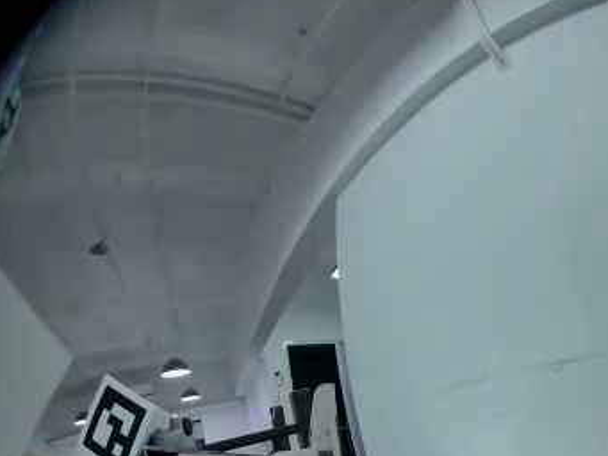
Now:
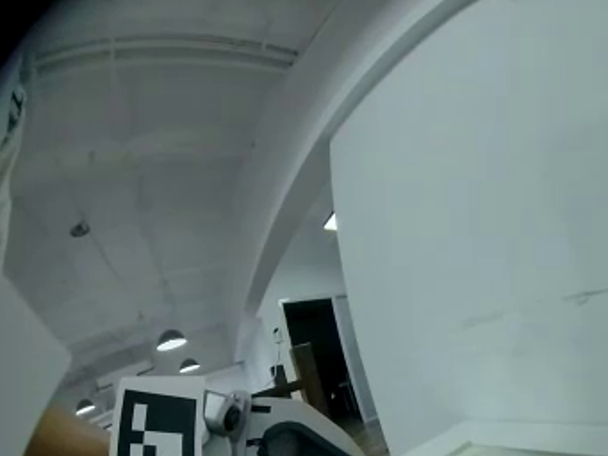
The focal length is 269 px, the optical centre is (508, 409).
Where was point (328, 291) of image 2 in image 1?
[332, 337]
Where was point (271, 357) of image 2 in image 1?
[271, 398]
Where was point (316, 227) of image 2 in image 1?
[324, 274]
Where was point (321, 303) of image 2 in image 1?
[325, 348]
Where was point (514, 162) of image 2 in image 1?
[498, 236]
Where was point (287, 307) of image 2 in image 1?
[291, 349]
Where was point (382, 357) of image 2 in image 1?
[375, 410]
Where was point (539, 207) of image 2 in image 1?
[519, 279]
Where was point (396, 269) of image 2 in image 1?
[391, 329]
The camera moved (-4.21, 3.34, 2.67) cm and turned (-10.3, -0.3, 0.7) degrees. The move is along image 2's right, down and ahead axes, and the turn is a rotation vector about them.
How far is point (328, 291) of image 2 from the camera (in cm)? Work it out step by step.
In image 1: (332, 337)
Lens distortion: too large to triangulate
Depth by eye ≈ 420.7 cm
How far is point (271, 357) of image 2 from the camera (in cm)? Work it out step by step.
In image 1: (271, 398)
Lens distortion: too large to triangulate
Depth by eye ≈ 375.1 cm
